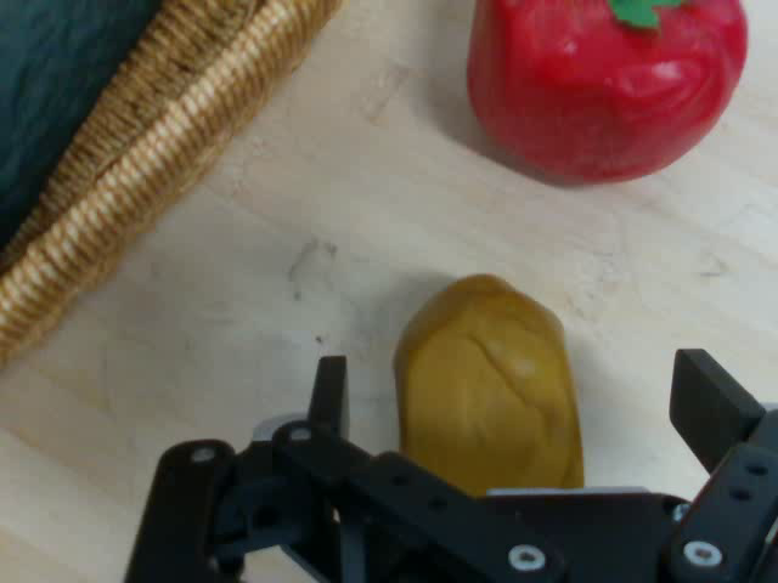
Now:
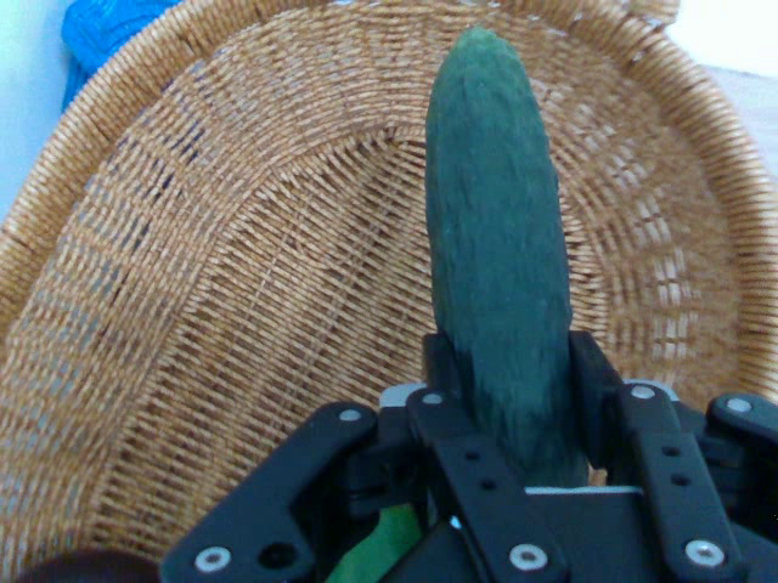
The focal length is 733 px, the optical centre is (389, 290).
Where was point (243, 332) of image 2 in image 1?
out of view
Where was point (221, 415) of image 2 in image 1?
out of view
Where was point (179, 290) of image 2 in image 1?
out of view
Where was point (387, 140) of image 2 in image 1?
out of view
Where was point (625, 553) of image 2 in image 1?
on the gripper
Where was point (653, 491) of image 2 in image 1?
on the gripper
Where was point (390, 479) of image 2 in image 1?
moved
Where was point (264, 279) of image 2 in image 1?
out of view
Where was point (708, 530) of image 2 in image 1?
on the gripper
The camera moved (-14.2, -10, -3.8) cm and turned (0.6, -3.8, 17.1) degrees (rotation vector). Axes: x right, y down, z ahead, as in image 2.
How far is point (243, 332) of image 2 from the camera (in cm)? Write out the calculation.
Match in image 1: out of view, so can't triangulate
Depth by eye ≈ 32.1 cm
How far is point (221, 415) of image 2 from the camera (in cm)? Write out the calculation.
Match in image 1: out of view, so can't triangulate
Depth by eye ≈ 31.5 cm
